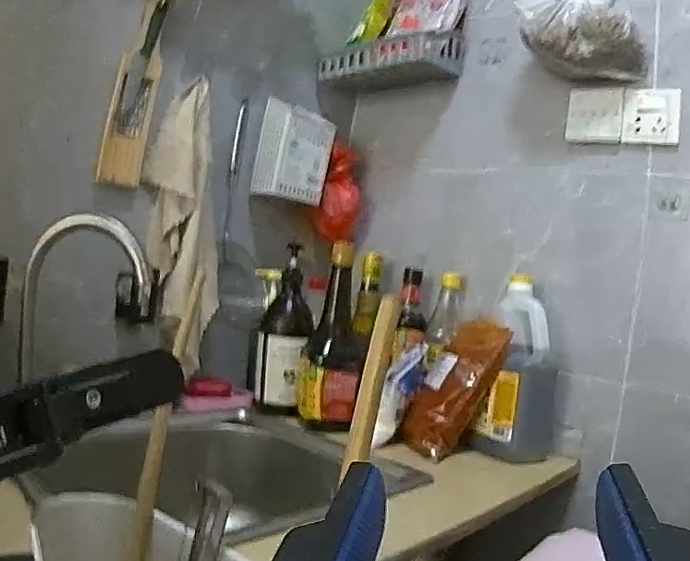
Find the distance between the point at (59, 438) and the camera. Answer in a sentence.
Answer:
The point at (59, 438) appears at a camera distance of 12.3 centimeters.
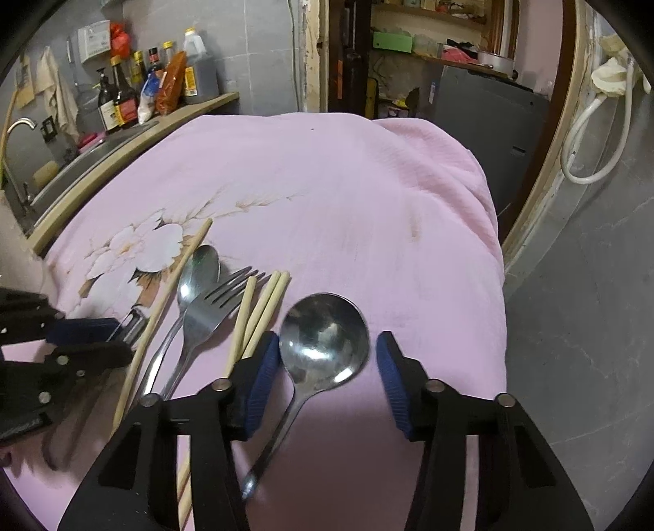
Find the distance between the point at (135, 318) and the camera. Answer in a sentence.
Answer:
The point at (135, 318) appears at a camera distance of 13.1 centimeters.
